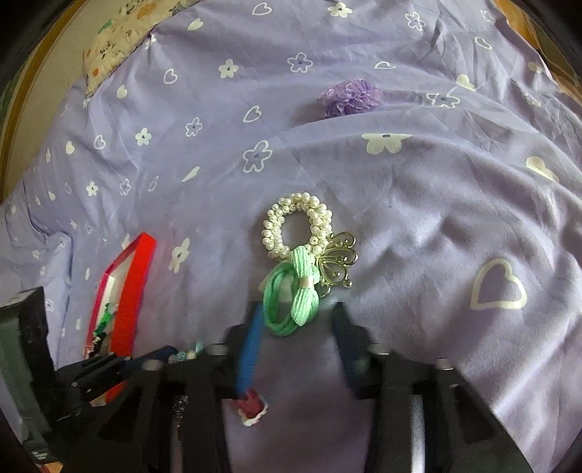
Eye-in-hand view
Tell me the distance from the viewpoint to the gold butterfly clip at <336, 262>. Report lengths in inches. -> Close to 5.5 inches.
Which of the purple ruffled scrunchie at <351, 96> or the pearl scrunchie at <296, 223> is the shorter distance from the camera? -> The pearl scrunchie is nearer the lens.
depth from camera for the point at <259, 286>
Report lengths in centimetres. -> The point at <259, 286> sits about 16.1 centimetres away.
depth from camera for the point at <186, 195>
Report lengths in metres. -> Close to 0.286 metres.
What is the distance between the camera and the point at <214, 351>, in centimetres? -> That's 8.2 centimetres.
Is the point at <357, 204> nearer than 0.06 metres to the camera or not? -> no
